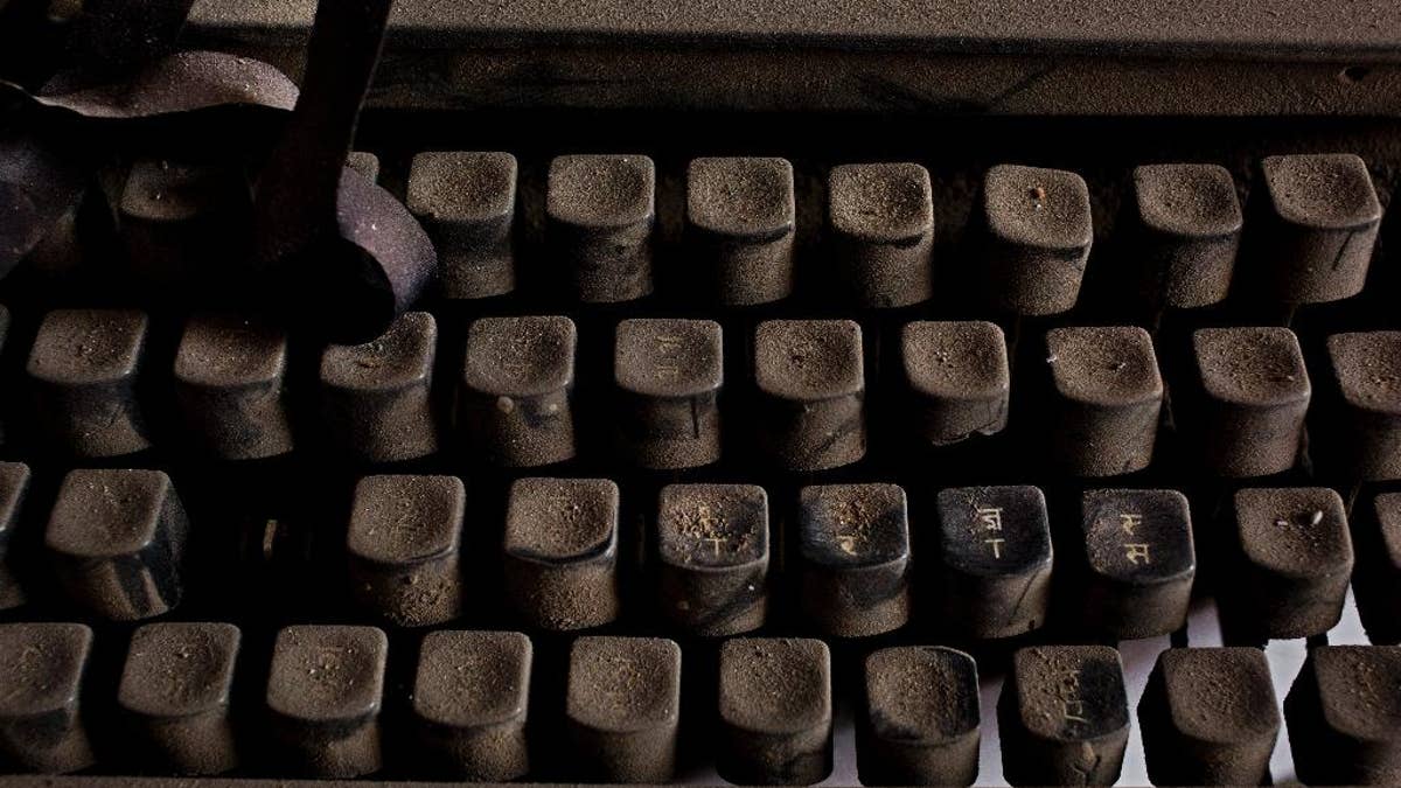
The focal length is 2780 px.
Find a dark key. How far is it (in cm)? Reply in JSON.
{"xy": [181, 696], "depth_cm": 33.4}
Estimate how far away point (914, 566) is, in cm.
34.4
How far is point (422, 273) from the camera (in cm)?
33.3
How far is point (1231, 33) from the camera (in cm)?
33.4
